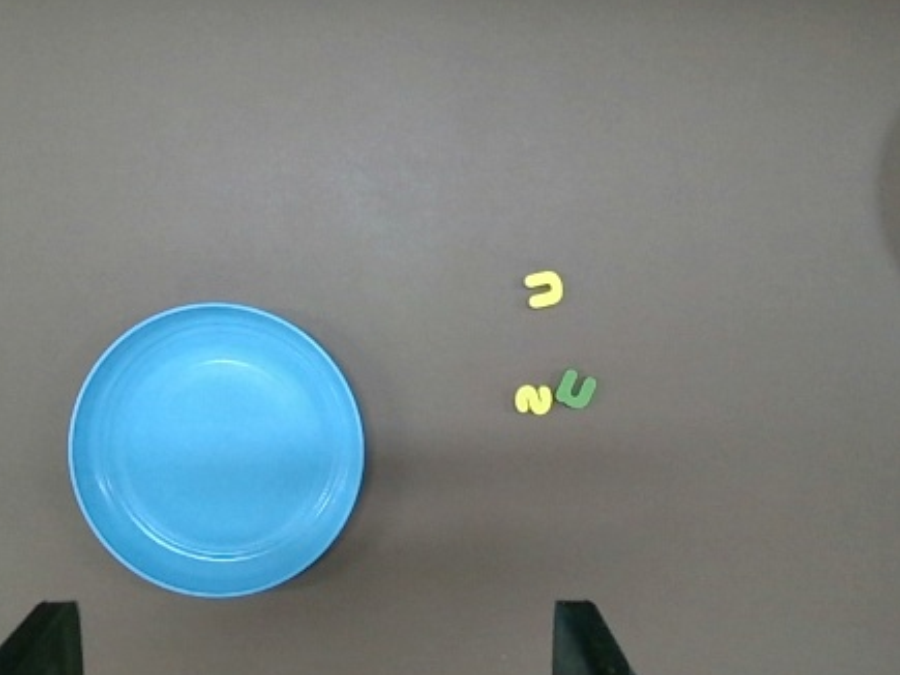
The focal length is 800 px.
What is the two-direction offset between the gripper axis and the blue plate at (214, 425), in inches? left 3.9 inches, down 1.9 inches
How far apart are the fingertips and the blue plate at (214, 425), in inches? 15.9 inches
